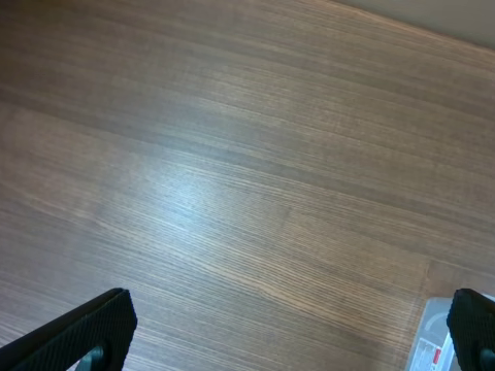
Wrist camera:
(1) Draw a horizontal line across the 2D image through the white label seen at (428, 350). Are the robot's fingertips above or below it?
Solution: above
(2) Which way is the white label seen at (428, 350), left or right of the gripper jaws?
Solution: right
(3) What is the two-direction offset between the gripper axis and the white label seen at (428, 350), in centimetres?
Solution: right by 13.9, down by 23.1
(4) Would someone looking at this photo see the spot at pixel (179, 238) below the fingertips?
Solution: no
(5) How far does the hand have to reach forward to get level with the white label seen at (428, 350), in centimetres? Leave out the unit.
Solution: 16.3
